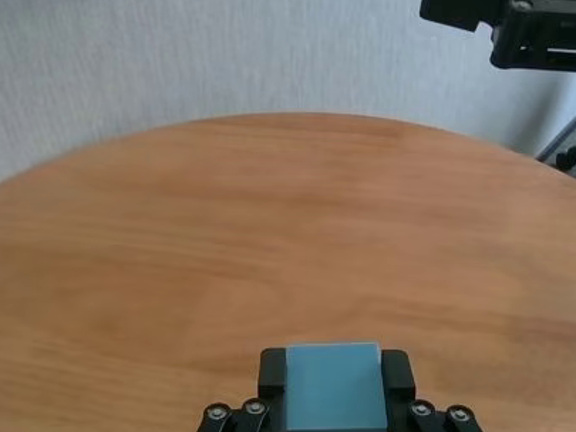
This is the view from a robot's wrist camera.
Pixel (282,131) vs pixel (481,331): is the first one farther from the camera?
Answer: yes
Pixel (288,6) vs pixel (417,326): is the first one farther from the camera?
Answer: yes
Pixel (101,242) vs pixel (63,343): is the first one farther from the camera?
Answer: yes
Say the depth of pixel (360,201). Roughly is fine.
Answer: 43 cm
